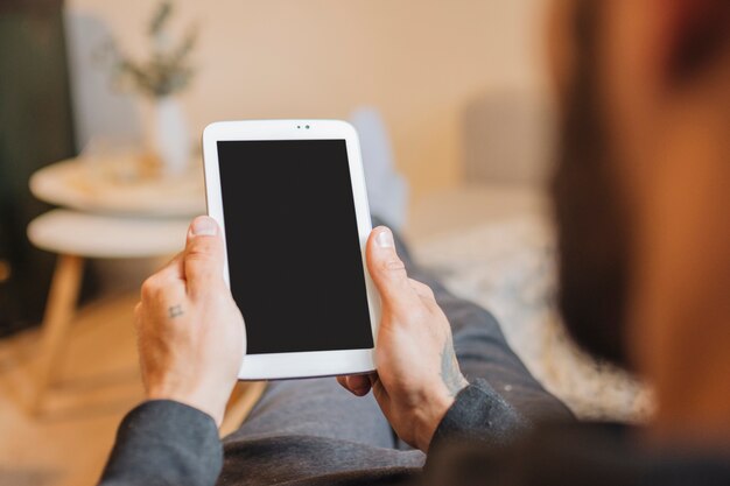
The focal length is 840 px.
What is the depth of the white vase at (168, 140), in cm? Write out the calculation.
Edges: (161, 97), (177, 174)
Physical span ≈ 19.1 cm
Apparent span = sqrt((177 - 161)^2 + (174 - 97)^2) = 79 px
Distance = focal length * physical span / apparent span = 840 * 19.1 / 79 = 203.1 cm
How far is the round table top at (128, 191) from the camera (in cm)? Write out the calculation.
Edges: (30, 178), (205, 189)
Physical span ≈ 39.2 cm
Apparent span = sqrt((205 - 30)^2 + (189 - 178)^2) = 175 px
Distance = focal length * physical span / apparent span = 840 * 39.2 / 175 = 188.2 cm
